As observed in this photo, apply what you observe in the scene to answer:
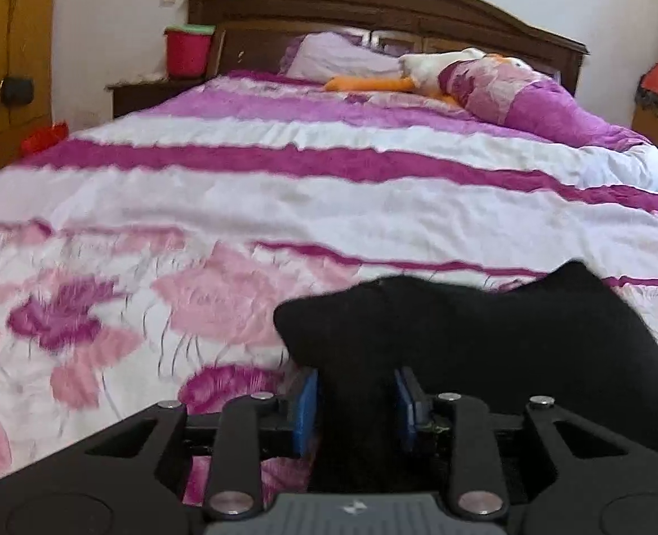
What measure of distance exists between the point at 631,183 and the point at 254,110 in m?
0.97

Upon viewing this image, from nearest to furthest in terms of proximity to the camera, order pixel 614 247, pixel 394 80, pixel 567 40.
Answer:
pixel 614 247 → pixel 394 80 → pixel 567 40

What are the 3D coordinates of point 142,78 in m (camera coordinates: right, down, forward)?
(-0.929, -0.926, 1.783)

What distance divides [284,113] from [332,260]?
828mm

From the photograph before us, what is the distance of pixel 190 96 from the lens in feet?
4.15

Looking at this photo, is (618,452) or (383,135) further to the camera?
(383,135)

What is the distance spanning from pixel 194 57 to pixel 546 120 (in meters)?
1.59

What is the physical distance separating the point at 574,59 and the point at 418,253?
2245 millimetres

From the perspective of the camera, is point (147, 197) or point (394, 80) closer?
point (147, 197)

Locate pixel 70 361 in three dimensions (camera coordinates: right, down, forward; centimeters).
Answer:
(-15.4, 5.4, 21.2)

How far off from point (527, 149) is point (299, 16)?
156.3 cm

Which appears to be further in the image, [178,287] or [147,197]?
[147,197]

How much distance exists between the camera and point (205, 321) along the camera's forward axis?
0.851 ft

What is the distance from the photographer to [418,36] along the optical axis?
186.2 centimetres

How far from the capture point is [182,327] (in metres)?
0.25

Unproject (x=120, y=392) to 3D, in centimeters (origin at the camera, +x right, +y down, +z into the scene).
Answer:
(-11.2, 6.5, 19.7)

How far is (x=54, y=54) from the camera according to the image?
1.90m

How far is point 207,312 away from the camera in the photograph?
10.53 inches

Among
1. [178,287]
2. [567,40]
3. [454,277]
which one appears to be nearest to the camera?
[178,287]

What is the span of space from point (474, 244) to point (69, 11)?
8.663 feet

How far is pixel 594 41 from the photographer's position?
5.928ft

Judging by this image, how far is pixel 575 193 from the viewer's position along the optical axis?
0.58m

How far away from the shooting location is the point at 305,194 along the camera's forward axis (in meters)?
0.45
